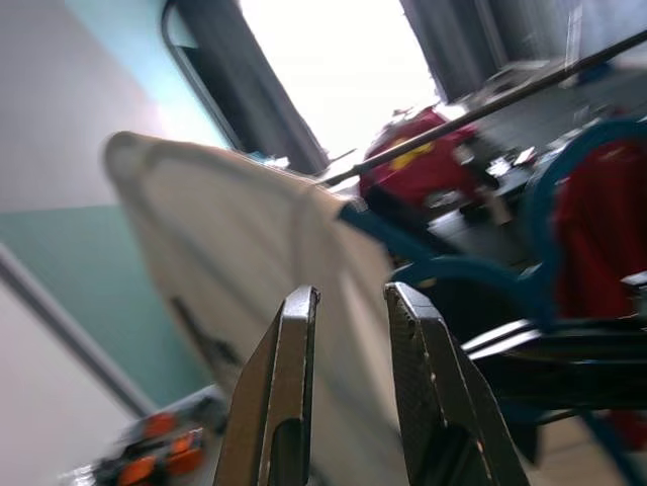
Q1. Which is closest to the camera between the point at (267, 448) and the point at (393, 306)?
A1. the point at (267, 448)

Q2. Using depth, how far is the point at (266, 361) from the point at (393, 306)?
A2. 37 millimetres

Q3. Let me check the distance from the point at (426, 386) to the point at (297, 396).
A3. 24 millimetres

